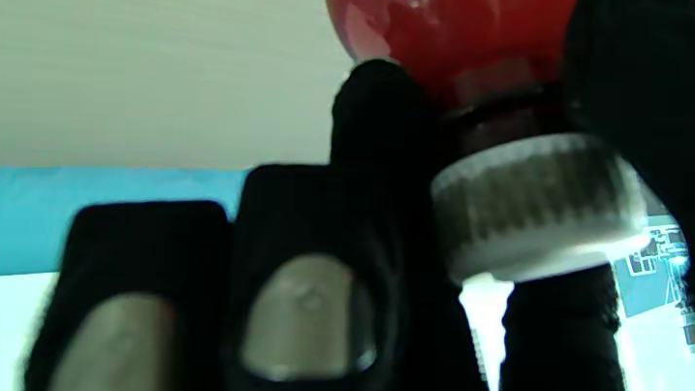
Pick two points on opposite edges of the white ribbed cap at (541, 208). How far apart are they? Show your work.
Real size ≈ 2.3 cm
Edges: (527, 138), (555, 274)
Size in pixels = √((555 - 527)² + (274 - 138)²) = 139 px
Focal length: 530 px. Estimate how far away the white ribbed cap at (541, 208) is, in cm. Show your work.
Depth = focal length × real size / size in pixels = 530 × 2.3 / 139 = 8.8 cm
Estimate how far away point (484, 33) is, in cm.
9.7
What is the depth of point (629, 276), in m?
0.82
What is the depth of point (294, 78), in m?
0.32
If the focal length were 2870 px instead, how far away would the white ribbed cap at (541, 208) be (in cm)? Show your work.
Depth = focal length × real size / size in pixels = 2870 × 2.3 / 139 = 47.5 cm
